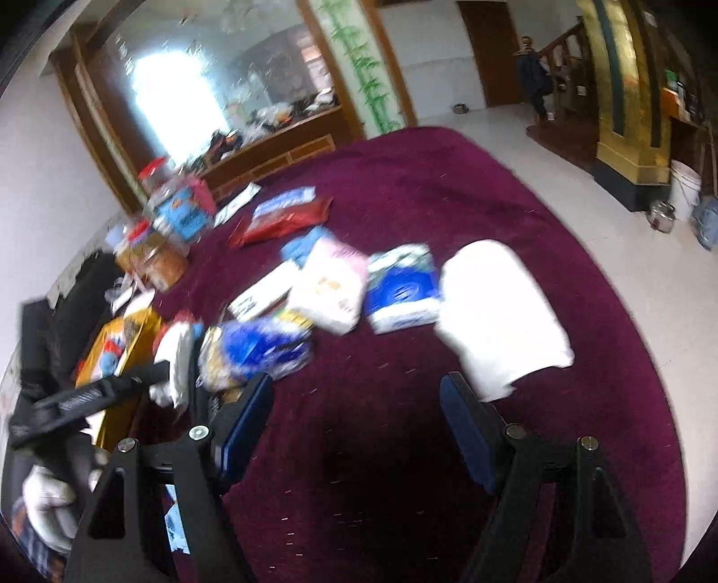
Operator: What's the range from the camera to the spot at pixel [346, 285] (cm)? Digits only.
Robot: 22.5
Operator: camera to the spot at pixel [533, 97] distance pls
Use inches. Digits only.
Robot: 72.8
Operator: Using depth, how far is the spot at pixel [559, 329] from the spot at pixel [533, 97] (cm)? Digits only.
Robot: 324.9
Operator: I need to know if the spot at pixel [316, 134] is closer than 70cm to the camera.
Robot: No
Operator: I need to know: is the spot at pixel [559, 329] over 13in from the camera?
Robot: No
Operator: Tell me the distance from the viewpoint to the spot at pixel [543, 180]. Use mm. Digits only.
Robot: 1506
